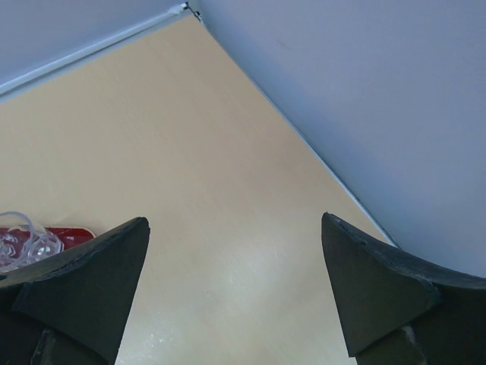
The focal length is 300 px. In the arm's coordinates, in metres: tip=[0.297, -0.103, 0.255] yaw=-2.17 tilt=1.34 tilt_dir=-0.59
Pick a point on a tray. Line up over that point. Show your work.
Tray: pixel (72, 233)
Going straight down, the gripper lands at: (249, 287)
Offset right in the picture ≈ -0.218 m
Offset up in the picture ≈ 0.063 m
Picture right, in the arm's axes = (cos(yaw), sin(yaw)) = (cos(-2.17), sin(-2.17)) = (-0.564, -0.826)
Picture up, in the arm's axes = (-sin(yaw), cos(yaw)) = (0.826, -0.564)
Move = offset right × picture right + offset up × picture up = -0.218 × (-0.564, -0.826) + 0.063 × (0.826, -0.564) = (0.175, 0.145) m
Target = tip + move = (0.297, -0.103) + (0.175, 0.145) = (0.472, 0.042) m
Distance to move = √(0.175² + 0.145²) = 0.227 m
Lined up to begin with (within 0.02 m)? 0.227 ≥ 0.02, so no
